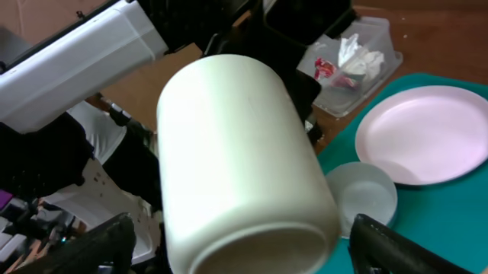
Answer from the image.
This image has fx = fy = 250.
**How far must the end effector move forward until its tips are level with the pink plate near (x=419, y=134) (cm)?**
29.7 cm.

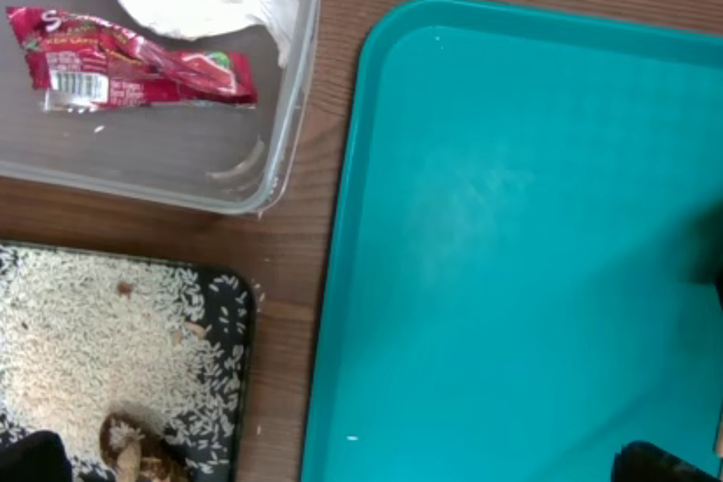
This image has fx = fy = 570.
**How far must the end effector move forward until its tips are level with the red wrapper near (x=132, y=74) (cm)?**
27.9 cm.

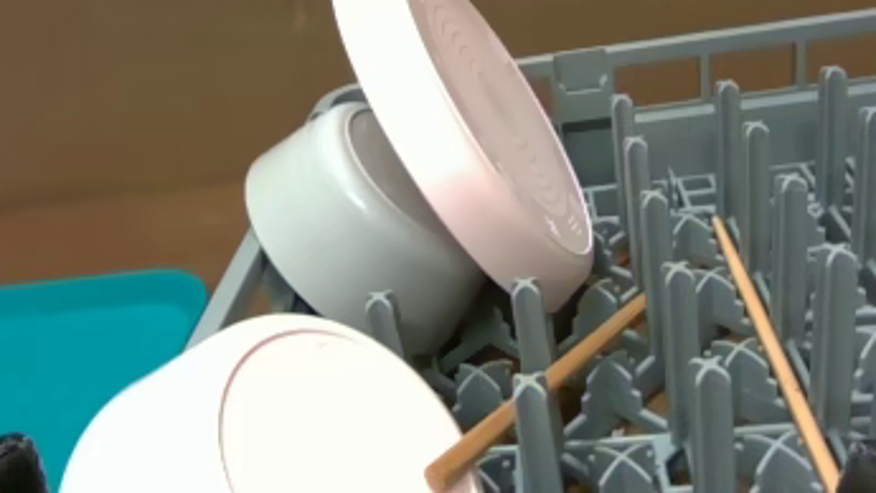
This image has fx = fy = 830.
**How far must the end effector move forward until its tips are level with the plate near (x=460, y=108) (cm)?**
21.7 cm.

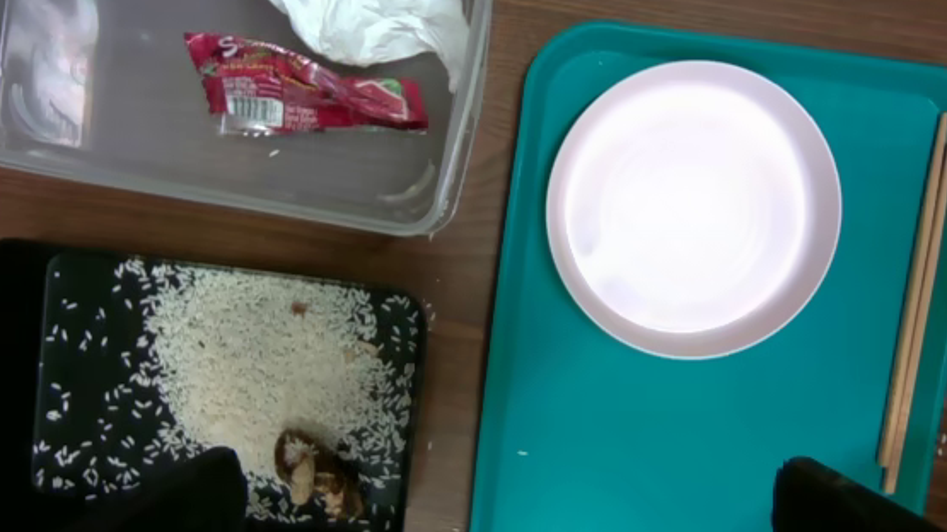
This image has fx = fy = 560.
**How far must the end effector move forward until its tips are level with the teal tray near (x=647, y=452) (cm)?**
21.9 cm.

